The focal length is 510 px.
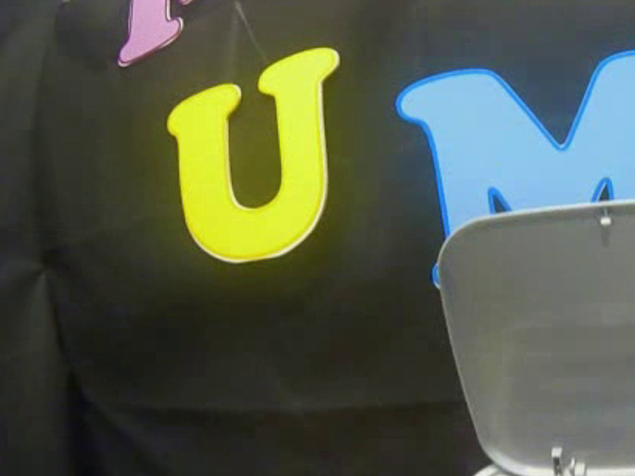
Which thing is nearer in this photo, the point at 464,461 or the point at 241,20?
the point at 464,461

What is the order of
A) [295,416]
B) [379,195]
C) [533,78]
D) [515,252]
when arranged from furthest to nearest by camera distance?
[295,416] > [379,195] > [533,78] > [515,252]

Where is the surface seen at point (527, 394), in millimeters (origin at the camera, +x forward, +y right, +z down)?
(258, 120, 105)

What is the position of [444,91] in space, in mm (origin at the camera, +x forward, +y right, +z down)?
(564, 133, -199)

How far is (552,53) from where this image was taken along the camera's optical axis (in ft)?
1.646

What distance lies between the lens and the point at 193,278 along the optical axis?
75.0 cm

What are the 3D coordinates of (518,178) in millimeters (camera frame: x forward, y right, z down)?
(522, 219, -79)

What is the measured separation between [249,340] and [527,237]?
545 mm

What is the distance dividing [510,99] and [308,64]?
0.931 ft

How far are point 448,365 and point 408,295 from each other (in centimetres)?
10.9

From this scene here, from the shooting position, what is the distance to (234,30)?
0.715 m

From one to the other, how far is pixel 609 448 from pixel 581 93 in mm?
438

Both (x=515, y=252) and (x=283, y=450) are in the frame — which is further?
(x=283, y=450)

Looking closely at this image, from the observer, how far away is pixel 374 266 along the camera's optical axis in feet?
2.019

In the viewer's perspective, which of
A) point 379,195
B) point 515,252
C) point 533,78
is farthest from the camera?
point 379,195

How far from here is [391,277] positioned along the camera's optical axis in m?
0.605

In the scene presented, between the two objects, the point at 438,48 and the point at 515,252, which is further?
the point at 438,48

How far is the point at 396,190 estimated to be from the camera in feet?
1.958

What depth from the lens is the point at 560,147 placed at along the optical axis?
1.633ft

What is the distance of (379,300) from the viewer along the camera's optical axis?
2.017ft

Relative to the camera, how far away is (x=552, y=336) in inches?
9.58

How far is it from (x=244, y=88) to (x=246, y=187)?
0.163 meters

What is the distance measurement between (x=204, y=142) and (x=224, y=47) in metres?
0.169
